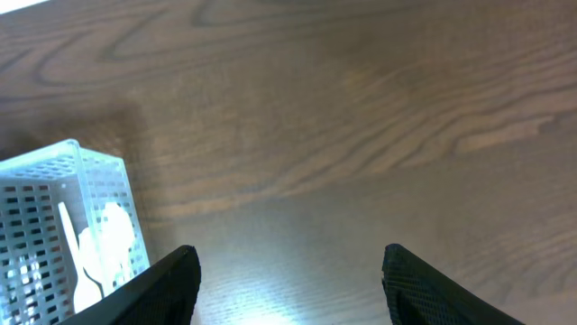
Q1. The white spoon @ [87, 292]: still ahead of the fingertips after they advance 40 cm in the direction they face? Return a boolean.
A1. false

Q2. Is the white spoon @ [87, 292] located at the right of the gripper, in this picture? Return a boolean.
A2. false

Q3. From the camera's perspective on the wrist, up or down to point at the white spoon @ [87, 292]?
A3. down

